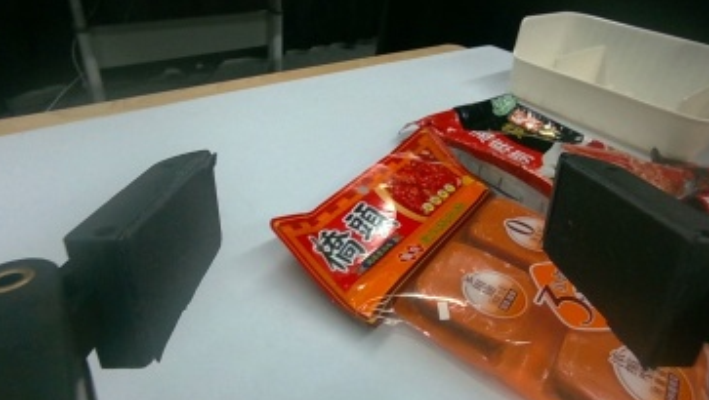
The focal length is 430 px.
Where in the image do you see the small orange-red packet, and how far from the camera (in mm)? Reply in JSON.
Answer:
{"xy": [383, 221], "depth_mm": 293}

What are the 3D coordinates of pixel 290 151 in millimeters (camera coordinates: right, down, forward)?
(-57, -44, 379)

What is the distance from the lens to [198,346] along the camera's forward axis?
0.213 metres

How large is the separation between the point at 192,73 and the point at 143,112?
1.914 metres

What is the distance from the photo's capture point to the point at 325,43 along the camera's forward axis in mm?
2656

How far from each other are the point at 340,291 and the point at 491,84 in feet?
1.449

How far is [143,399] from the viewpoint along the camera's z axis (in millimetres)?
189

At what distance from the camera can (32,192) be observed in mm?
296

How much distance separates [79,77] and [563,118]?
1.983 metres

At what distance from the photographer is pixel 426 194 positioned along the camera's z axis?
0.323 m

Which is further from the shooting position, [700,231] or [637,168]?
[637,168]

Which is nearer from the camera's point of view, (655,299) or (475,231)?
(655,299)

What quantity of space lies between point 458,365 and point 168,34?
5.832ft

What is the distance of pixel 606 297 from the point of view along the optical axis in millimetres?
83

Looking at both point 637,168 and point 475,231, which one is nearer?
point 475,231

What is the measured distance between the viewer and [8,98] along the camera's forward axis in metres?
1.708

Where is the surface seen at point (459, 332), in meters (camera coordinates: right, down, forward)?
(0.055, 0.069, 0.221)

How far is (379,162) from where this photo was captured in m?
0.341
